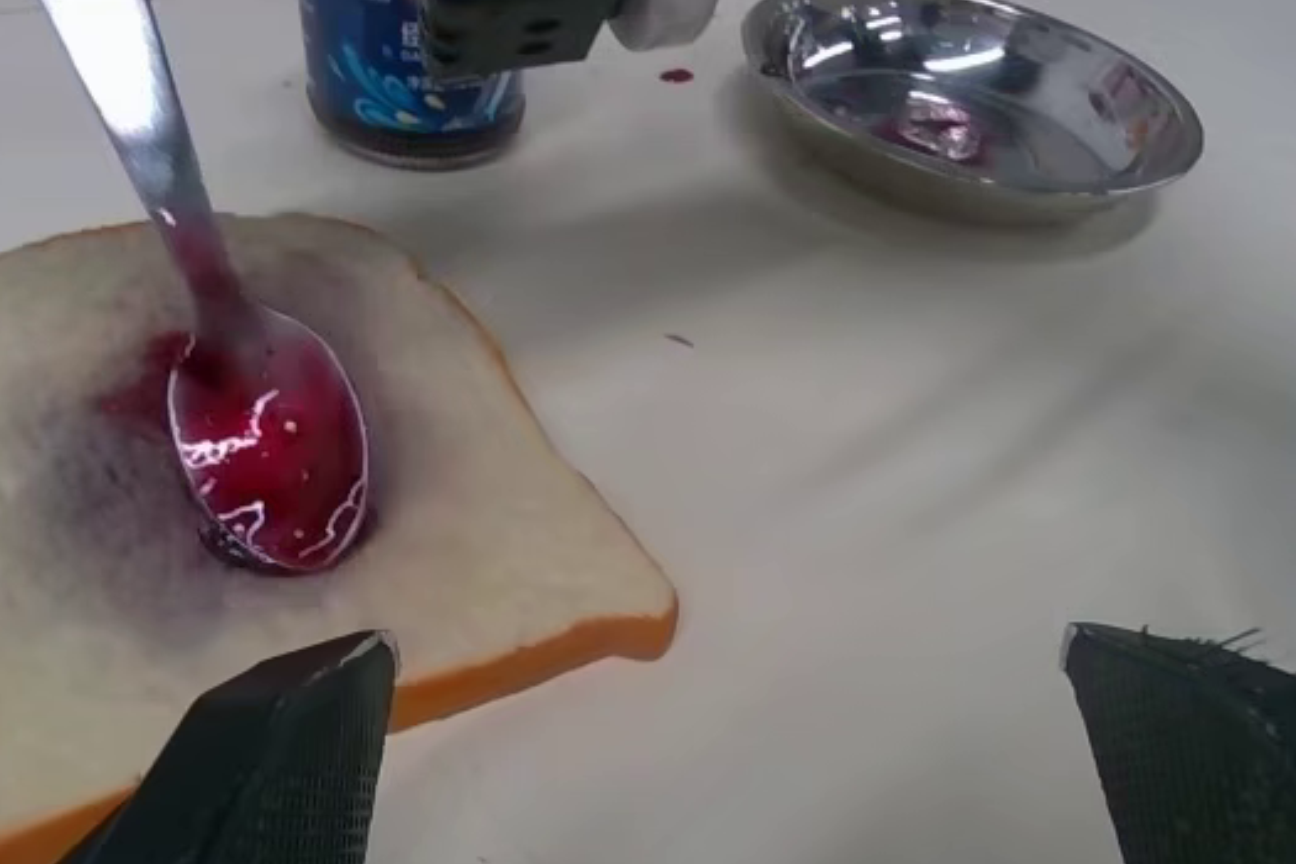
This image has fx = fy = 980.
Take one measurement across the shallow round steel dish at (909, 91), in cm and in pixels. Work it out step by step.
True size ~ 13.7 cm
Edges: (749, 56), (1197, 156)
Size in pixels = sqrt((1197 - 749)**2 + (156 - 56)**2) = 459 px
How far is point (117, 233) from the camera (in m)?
0.207
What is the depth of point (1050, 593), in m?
0.194
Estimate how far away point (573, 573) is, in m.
0.166
